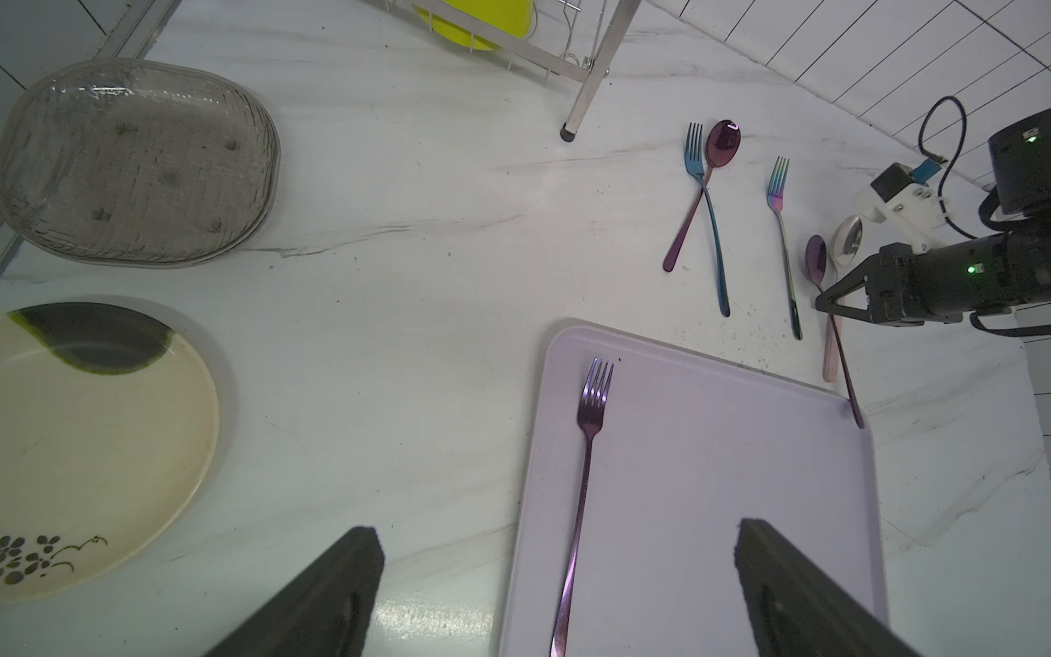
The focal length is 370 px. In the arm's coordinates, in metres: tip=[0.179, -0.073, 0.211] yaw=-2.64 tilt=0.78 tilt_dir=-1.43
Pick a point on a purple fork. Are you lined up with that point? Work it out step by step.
Purple fork: at (586, 472)
Spot straight below the gripper: (448, 466)
Error right in the image ≈ 0.110 m
Error up in the image ≈ -0.007 m
Image right, in the arm's axes = (cos(yaw), sin(yaw)) = (cos(-2.64), sin(-2.64)) = (-0.877, -0.481)
Image up, in the arm's axes = (-sin(yaw), cos(yaw)) = (0.481, -0.877)
Move = error right × image right + error up × image up = 0.110 × (-0.877, -0.481) + (-0.007) × (0.481, -0.877) = (-0.100, -0.047) m
Goal = tip + move = (0.179, -0.073) + (-0.100, -0.047) = (0.079, -0.120) m
Distance to move = √((-0.100)² + (-0.047)²) = 0.110 m
Lined up (within 0.02 m)? 0.110 ≥ 0.02, so no
